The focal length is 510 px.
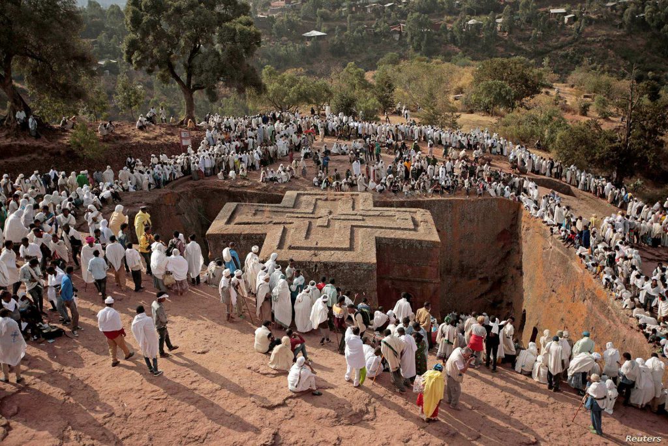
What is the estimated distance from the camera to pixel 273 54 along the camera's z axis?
68375 mm

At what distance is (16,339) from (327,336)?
5.61 metres

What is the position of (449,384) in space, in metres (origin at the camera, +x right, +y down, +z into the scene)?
(1.97, 2.76, 8.66)

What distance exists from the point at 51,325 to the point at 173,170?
1060 centimetres

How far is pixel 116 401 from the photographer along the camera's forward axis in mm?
8039

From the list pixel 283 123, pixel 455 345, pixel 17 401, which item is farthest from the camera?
pixel 283 123

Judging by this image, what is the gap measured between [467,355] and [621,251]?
8.42 metres

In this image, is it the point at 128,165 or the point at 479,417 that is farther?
the point at 128,165

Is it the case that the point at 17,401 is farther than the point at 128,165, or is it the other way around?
the point at 128,165

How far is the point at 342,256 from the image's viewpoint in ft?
46.0

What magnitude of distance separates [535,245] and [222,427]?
13.7 m

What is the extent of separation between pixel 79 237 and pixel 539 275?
14.4m

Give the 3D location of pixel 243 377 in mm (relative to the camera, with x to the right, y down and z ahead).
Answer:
(-1588, 2717, 8891)

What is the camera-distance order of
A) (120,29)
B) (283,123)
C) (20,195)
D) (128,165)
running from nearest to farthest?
(20,195), (128,165), (283,123), (120,29)

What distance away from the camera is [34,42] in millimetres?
20938

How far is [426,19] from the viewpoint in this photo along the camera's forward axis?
71.7 meters

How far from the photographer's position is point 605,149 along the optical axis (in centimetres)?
2342

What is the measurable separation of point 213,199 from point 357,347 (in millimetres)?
12734

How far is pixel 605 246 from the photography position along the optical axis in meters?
14.8

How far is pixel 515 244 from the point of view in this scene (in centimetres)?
1959

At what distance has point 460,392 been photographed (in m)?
8.75

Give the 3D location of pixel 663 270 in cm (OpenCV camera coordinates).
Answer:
(888, 129, 1366)

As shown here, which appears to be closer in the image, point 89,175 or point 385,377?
point 385,377
